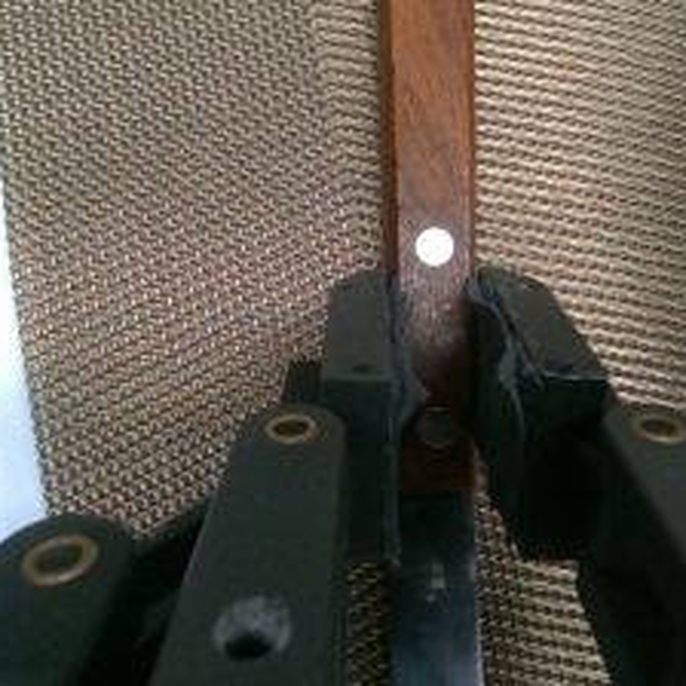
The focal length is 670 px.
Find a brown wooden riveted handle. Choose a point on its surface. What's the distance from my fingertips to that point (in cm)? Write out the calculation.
Where the fingertips would meet: pixel (423, 330), depth ~ 11.2 cm
Brown wooden riveted handle: pixel (439, 176), depth ~ 9.4 cm
Ahead = object depth - fingertip depth = 9.4 - 11.2 = -1.8 cm
Right of the fingertips ~ 0.1 cm
Down from the fingertips ~ -2.2 cm
Total distance = sqrt(ahead**2 + right**2 + down**2) = sqrt((-1.8)**2 + 0.1**2 + (-2.2)**2) = 2.8 cm
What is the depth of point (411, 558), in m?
0.09
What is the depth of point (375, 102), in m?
0.12
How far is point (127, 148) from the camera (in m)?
0.12
